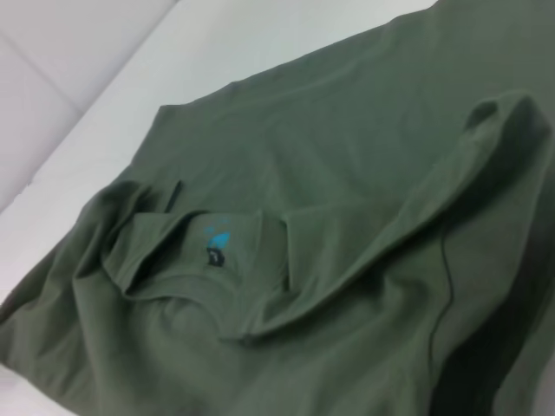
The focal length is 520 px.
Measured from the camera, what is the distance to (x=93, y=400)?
37.1cm

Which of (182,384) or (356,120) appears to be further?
(356,120)

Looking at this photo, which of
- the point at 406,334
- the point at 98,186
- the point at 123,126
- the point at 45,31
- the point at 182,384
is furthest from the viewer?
the point at 45,31

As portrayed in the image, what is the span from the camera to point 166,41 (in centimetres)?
104.0

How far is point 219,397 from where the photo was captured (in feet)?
1.001

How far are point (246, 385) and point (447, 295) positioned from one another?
0.403 ft

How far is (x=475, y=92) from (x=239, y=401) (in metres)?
0.257

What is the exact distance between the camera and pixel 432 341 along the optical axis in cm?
24.4

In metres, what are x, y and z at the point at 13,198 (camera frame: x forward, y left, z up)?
(0.925, 0.469, 0.022)

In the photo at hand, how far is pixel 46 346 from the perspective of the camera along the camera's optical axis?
0.442 m

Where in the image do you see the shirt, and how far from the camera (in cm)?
(347, 217), 33.5 cm

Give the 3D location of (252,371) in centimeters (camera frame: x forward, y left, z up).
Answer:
(30.2, 1.7, -9.2)

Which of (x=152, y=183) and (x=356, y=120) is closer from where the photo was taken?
(x=356, y=120)

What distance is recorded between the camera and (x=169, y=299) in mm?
397

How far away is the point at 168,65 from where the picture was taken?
35.62 inches

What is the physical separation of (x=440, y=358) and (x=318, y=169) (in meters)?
0.200

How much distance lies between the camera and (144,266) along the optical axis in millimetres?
451

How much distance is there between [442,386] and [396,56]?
313 millimetres
